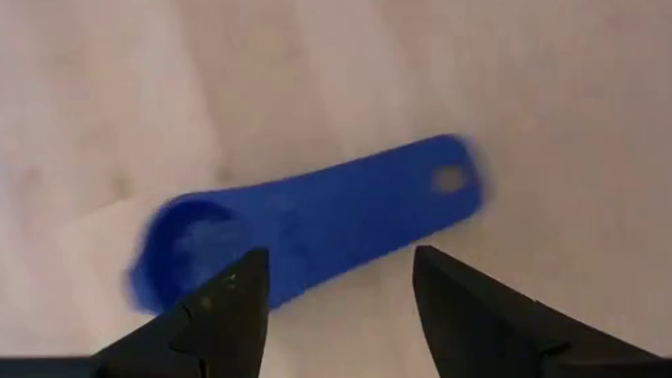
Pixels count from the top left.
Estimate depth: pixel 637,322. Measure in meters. About 0.139 meters from the camera.
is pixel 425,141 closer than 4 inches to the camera no
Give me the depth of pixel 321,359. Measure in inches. Somewhere near 6.5 inches.
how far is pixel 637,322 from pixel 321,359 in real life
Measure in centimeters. My estimate is 10.5 centimeters.
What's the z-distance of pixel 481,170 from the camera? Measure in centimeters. Looks like 14.9 centimeters.
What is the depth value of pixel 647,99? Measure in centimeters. Approximately 13.6 centimeters.
